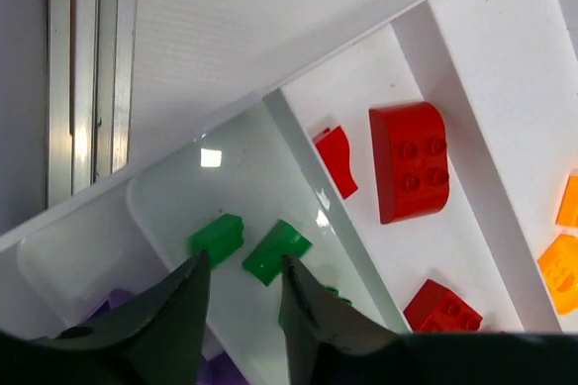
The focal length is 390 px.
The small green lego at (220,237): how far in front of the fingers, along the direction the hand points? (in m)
0.027 m along the approach axis.
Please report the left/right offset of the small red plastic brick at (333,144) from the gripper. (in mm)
Should be 41 mm right.
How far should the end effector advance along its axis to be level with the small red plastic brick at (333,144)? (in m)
About 0.067 m along the axis.
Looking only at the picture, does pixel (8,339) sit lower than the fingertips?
Yes.
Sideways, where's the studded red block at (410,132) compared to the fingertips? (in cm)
It's 8.1 cm right.
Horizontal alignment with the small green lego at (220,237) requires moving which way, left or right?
Left for the small green lego at (220,237).
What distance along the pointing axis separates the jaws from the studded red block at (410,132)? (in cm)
Roughly 7.5 cm.
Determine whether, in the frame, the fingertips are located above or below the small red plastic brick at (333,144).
In the frame, the fingertips are below the small red plastic brick at (333,144).
